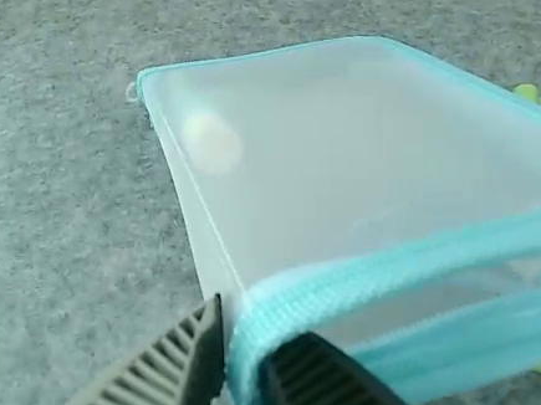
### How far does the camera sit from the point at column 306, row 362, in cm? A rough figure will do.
The depth is 11 cm.

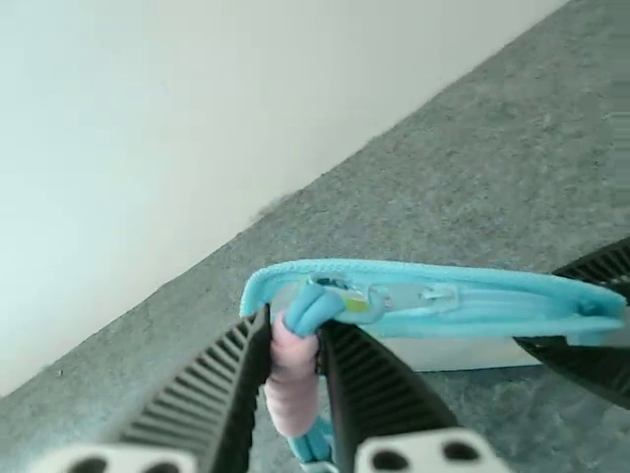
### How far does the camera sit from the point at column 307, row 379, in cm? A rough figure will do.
The depth is 12 cm.

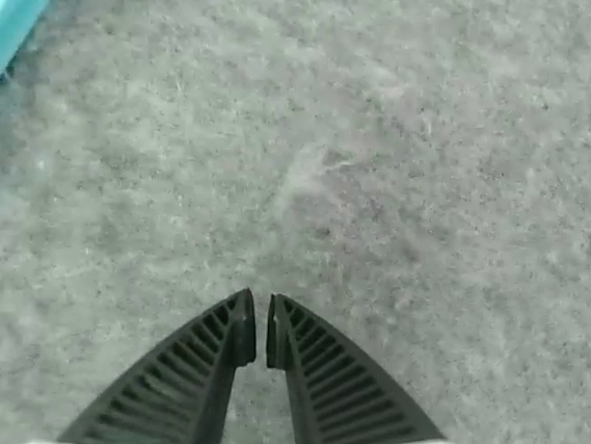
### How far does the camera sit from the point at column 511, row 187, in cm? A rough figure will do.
The depth is 18 cm.

